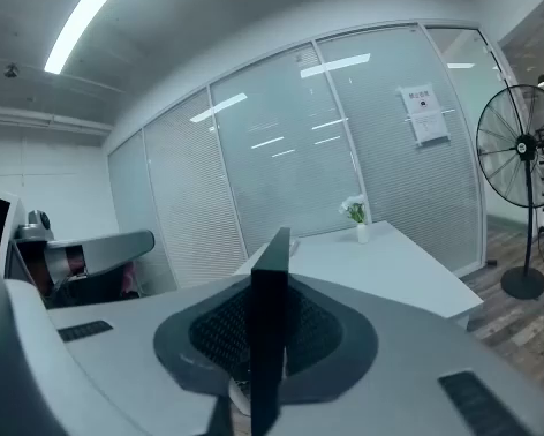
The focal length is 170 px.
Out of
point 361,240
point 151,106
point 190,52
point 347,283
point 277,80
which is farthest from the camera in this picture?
point 151,106

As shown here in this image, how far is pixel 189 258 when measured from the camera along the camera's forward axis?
1.803 metres

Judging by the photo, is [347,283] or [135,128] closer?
[347,283]

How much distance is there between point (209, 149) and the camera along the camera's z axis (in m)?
1.482

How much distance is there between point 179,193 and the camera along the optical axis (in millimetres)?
1672

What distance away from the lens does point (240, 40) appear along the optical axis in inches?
46.27

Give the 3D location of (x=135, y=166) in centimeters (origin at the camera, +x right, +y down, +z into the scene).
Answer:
(-176.5, -60.1, 181.9)

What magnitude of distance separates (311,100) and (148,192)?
6.689ft

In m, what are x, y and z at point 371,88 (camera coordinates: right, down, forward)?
(0.804, -0.985, 1.026)

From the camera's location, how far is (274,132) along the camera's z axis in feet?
4.270

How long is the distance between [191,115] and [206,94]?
0.891ft

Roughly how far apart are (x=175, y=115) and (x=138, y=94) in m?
0.948

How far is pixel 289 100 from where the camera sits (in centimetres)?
121.3

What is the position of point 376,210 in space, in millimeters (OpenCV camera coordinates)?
(797, -37, 1230)

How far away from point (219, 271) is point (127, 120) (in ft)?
7.839

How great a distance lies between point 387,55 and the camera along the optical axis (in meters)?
0.908

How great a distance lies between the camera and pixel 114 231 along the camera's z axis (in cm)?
211.2

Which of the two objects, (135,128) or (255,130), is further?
(135,128)

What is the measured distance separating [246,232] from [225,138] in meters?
0.865

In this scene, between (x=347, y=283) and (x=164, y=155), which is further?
(x=164, y=155)

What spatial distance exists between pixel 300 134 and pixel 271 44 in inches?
37.74

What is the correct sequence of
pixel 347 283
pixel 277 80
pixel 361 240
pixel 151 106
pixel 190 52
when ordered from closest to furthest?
pixel 347 283, pixel 361 240, pixel 277 80, pixel 190 52, pixel 151 106

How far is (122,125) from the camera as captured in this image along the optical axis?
5.888ft
